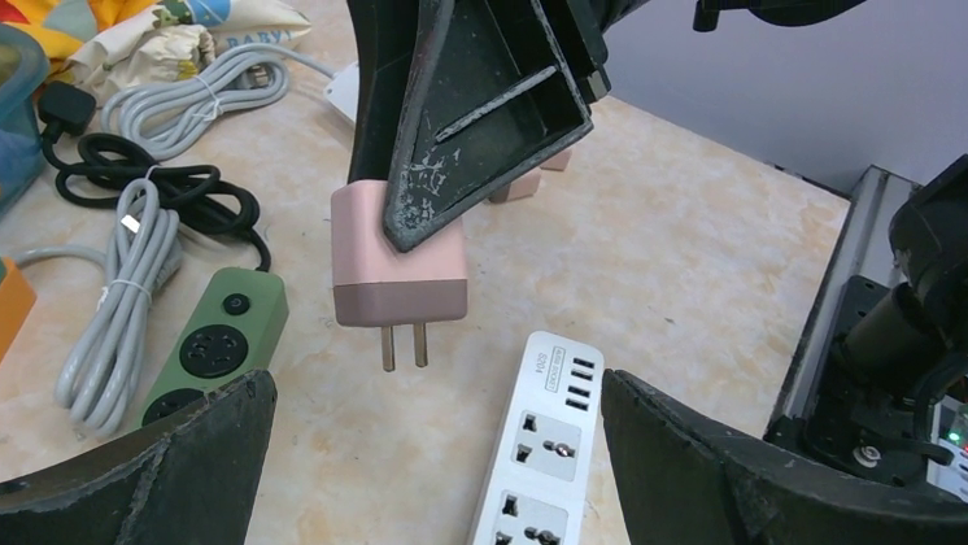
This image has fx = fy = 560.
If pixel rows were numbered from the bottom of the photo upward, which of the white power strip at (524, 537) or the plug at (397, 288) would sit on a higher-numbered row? the plug
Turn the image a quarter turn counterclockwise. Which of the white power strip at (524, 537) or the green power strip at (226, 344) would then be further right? the white power strip
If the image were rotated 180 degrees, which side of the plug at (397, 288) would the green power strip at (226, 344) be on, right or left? right
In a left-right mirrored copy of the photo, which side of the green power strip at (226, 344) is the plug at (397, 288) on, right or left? left
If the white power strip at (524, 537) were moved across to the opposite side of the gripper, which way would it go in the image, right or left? left
